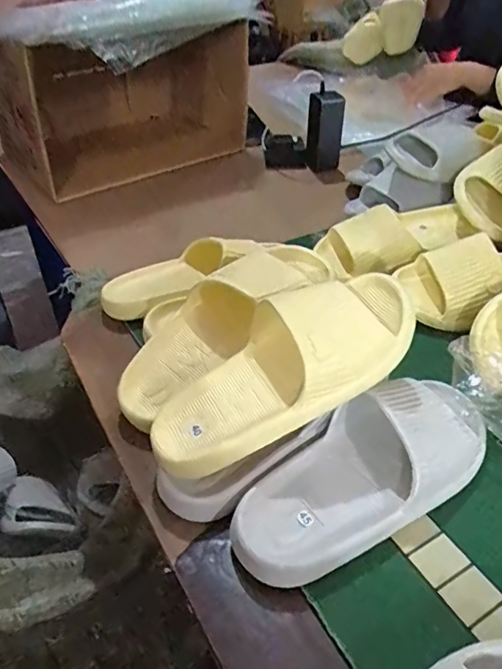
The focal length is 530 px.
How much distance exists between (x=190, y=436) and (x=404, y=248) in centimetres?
38.7

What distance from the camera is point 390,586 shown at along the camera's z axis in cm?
38.7

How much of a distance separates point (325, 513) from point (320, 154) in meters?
0.761

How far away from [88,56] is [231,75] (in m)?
0.272

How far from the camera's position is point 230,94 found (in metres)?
1.102

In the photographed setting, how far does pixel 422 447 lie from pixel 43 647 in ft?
1.441

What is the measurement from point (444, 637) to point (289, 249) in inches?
14.35

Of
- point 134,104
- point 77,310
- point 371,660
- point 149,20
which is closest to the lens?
point 371,660

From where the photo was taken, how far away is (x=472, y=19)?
1445 millimetres

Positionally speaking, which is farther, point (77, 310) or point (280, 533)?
point (77, 310)

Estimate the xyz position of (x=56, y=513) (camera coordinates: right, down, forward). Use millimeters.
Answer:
(-289, 265, 787)

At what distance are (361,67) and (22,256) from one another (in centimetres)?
186.2

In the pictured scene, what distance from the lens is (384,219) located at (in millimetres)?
684

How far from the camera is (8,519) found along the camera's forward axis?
0.746 metres

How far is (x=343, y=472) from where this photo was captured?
44.1 cm

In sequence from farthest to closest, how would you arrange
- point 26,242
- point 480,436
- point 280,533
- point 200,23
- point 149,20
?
point 26,242 > point 200,23 > point 149,20 > point 480,436 > point 280,533

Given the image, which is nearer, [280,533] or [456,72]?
[280,533]

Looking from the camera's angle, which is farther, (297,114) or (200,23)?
(297,114)

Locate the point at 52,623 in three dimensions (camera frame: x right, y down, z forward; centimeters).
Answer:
(-20.4, 29.7, 54.5)

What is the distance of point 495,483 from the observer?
0.458m

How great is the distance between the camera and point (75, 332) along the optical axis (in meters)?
0.609

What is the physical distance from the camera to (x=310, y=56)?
5.649 ft

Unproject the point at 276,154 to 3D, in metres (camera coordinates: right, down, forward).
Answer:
(0.049, -0.349, 1.028)
